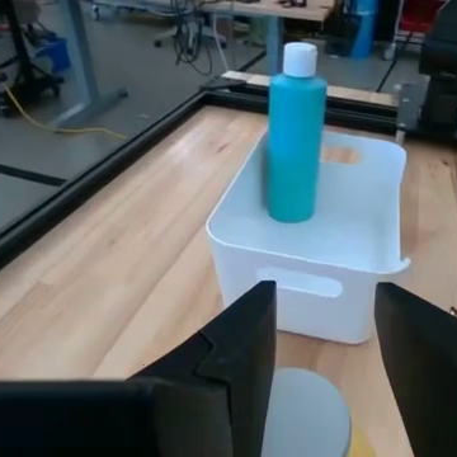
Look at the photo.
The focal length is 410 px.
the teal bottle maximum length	16.3 cm
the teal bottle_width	4.7 cm
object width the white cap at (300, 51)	2.7 cm
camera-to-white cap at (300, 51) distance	33.2 cm
